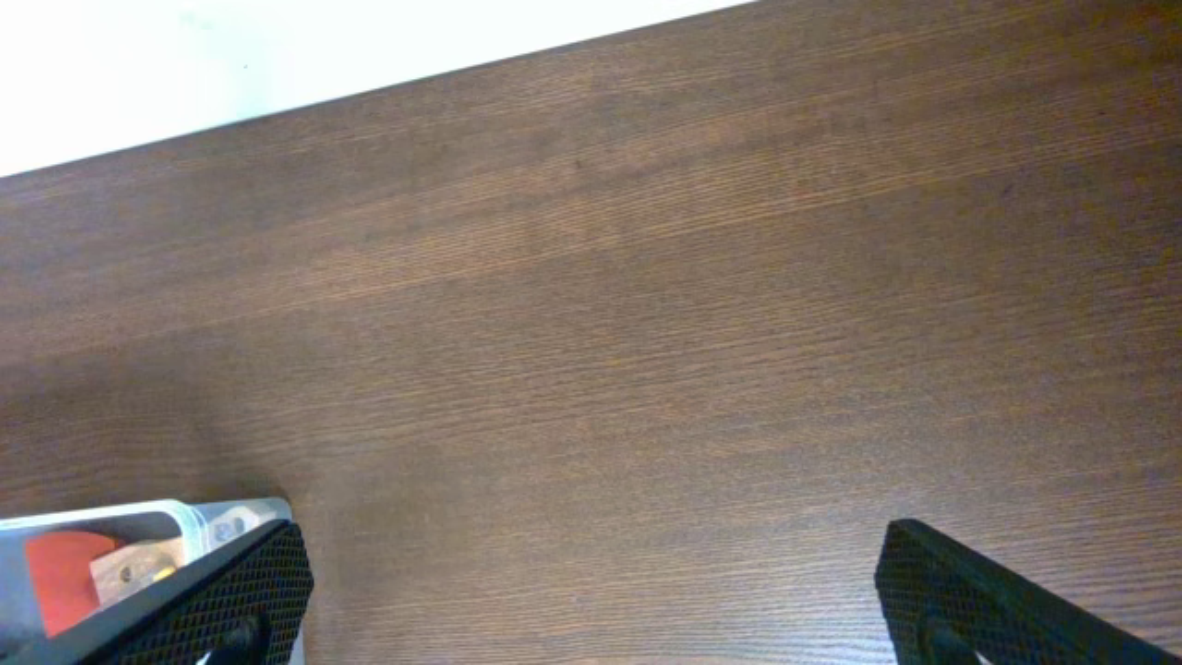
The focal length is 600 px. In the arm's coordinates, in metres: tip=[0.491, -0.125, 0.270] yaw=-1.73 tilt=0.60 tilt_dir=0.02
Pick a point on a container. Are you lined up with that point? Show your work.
Container: at (207, 525)
Spot straight below the gripper: (642, 457)
Gap right in the image: about -0.235 m
Gap up in the image: about -0.037 m
Image right, in the arm's axes = (cos(yaw), sin(yaw)) = (cos(-1.73), sin(-1.73)) = (-0.159, -0.987)
Image up, in the arm's axes = (-sin(yaw), cos(yaw)) = (0.987, -0.159)
Move = gap right * image right + gap up * image up = -0.235 * (-0.159, -0.987) + (-0.037) * (0.987, -0.159) = (0.001, 0.238) m
Goal = tip + move = (0.491, -0.125) + (0.001, 0.238) = (0.492, 0.113) m
Distance to move = sqrt(0.001^2 + 0.238^2) = 0.238 m
Lined up (within 0.02 m)? 0.238 >= 0.02, so no
